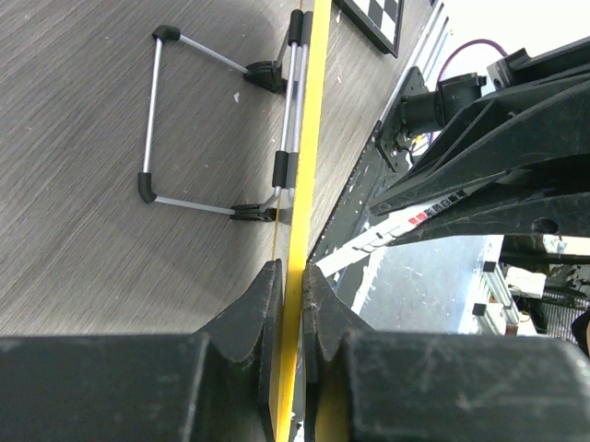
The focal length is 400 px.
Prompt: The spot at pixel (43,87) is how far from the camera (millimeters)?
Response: Around 280 mm

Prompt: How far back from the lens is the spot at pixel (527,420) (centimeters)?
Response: Around 3.0 cm

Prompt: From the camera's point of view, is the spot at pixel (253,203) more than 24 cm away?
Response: Yes

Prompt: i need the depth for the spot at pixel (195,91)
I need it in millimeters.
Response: Around 371 mm

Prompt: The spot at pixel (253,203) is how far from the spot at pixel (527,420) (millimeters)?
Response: Around 385 mm

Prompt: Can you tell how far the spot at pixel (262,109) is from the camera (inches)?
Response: Around 17.0 in

